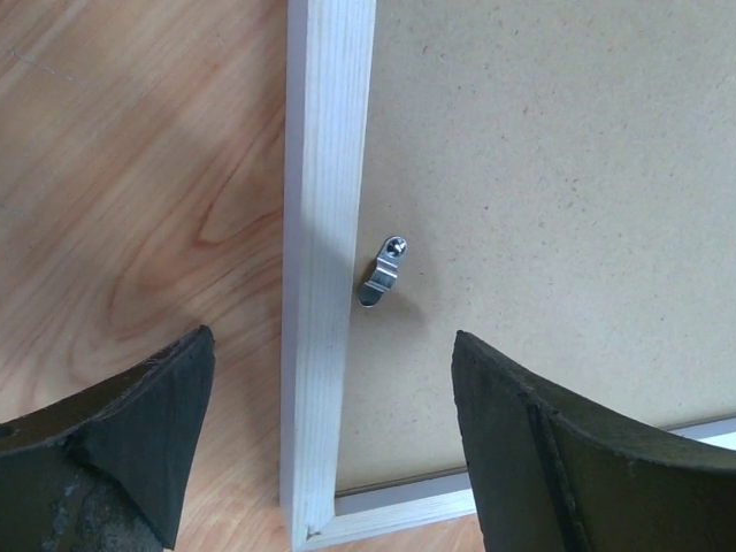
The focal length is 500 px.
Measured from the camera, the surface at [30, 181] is one hundred sixteen millimetres away.
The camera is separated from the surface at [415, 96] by one hundred thirty-seven millimetres.
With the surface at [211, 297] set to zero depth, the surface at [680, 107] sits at twenty-five millimetres.
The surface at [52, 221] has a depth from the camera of one hundred twenty-one millimetres.
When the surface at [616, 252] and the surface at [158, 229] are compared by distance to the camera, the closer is the surface at [158, 229].
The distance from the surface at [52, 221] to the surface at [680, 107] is one hundred ninety-four millimetres.
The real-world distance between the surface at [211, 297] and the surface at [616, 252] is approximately one hundred forty-five millimetres.
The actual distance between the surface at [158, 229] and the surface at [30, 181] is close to thirty-two millimetres.
